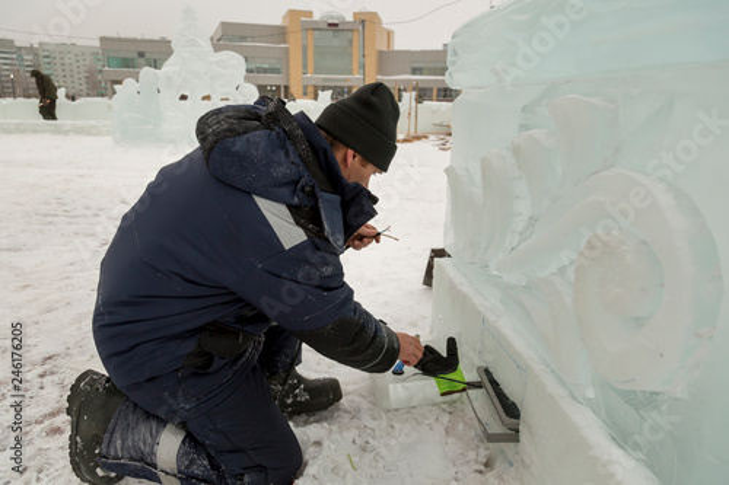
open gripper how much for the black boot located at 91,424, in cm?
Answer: roughly 10.2 cm
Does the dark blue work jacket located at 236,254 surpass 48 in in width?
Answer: no
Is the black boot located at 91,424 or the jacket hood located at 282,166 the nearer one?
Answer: the jacket hood
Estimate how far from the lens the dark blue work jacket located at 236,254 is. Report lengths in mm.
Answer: roughly 1334 mm
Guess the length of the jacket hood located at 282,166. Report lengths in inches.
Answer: roughly 18.3 in
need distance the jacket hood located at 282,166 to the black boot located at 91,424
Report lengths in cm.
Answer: roughly 91.4 cm
